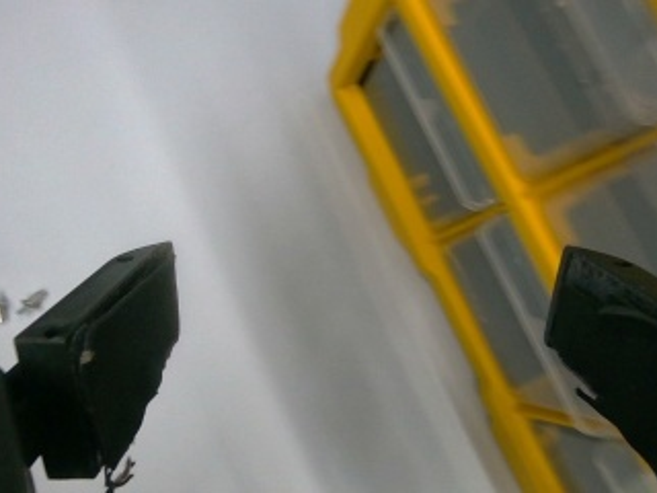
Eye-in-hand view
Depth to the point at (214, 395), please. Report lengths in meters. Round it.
0.27 m
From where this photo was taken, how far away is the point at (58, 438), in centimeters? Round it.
6 cm
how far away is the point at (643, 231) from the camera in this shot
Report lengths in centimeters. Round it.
17 cm
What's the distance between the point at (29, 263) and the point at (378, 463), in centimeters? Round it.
25 cm
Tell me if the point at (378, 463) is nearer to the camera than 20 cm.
No
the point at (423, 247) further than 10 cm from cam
Yes
